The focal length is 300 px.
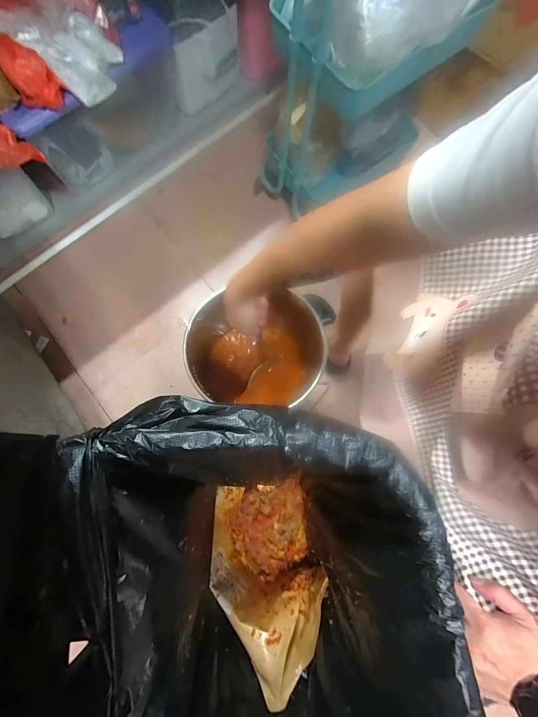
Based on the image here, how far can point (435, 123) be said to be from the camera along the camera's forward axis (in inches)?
41.81

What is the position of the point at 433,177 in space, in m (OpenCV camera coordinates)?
(0.129, -0.142, 0.251)

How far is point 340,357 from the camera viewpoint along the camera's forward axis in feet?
2.84

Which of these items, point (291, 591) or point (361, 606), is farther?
point (291, 591)

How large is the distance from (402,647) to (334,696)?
23.5cm

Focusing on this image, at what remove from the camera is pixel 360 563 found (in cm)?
33.8

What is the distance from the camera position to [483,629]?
327 millimetres

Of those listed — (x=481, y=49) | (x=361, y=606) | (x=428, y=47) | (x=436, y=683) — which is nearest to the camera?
(x=436, y=683)

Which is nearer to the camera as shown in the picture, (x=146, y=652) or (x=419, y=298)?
(x=146, y=652)

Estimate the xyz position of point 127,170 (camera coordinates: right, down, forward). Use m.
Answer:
(-0.496, -0.648, 1.043)

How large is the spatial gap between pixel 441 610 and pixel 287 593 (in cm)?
38.5

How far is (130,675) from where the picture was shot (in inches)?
9.51

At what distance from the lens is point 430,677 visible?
0.25 m

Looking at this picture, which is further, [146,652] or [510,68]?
[510,68]

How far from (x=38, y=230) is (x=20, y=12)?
509mm

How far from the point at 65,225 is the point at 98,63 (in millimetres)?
481

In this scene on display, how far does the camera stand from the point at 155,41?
869 mm

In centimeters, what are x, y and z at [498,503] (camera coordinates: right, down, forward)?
(30.6, 19.6, 40.8)

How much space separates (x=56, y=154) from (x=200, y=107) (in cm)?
50.3

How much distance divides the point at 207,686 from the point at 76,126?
1.31 m

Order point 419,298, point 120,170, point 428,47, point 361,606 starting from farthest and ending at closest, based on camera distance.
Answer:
1. point 120,170
2. point 428,47
3. point 419,298
4. point 361,606

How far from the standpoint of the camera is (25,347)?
0.75 meters

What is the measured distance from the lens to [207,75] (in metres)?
0.98
